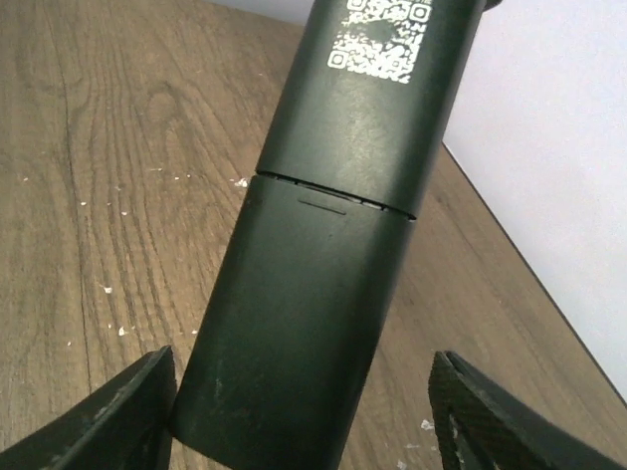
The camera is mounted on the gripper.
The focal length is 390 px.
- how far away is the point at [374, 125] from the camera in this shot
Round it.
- 0.08 m.
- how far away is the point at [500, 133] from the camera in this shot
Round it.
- 0.59 m.
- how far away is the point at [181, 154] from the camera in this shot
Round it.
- 0.37 m.
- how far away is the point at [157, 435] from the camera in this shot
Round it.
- 0.09 m.
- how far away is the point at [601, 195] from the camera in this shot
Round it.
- 0.49 m.
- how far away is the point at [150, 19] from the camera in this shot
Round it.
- 0.48 m.
